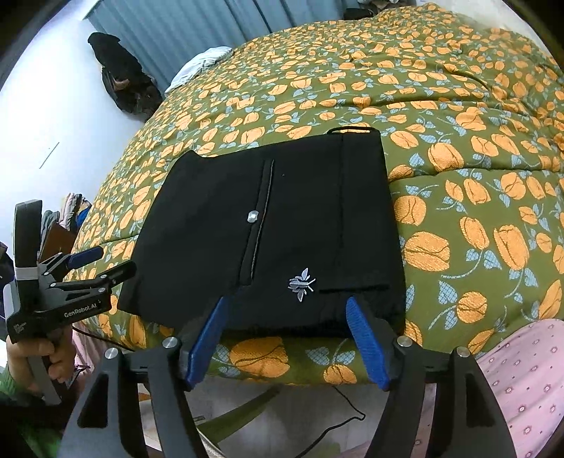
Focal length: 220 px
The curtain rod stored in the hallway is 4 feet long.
The spot at pixel [275, 229] — depth? 16.6 centimeters or so.
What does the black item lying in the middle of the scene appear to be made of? It appears to be made of fabric.
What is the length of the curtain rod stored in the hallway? The curtain rod stored in the hallway is 4 feet long.
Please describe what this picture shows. The picture shows a black garment with a zipper and silver-coloured details laid on a patterned bed, with blue-tipped gripper fingers in the foreground and a hand holding another device at the left.
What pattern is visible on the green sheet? The green sheet has a printed pattern of orange, flower-like shapes with bluish-grey leaves.
